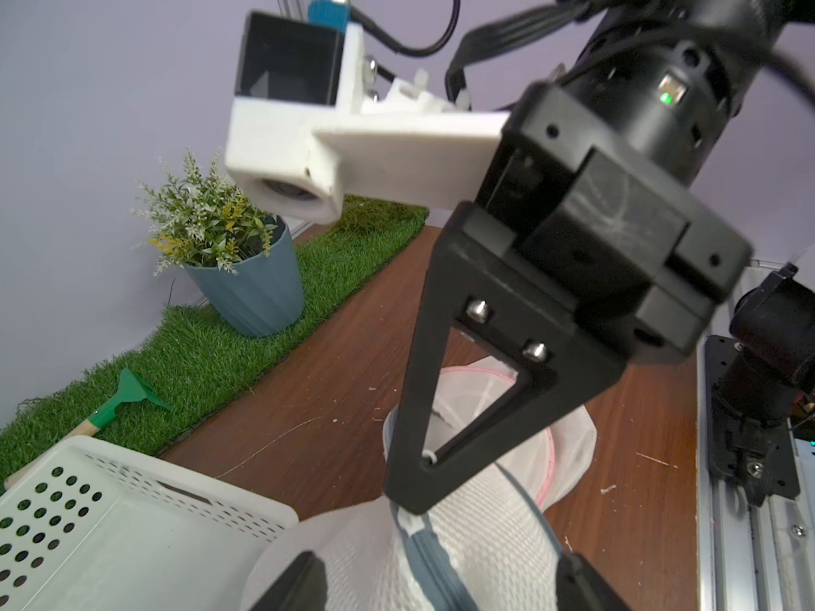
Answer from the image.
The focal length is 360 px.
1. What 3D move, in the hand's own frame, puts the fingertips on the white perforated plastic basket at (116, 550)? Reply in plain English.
It's 29.9 cm left, 21.9 cm down and 16.4 cm forward in the gripper's frame.
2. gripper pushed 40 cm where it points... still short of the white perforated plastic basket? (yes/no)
No
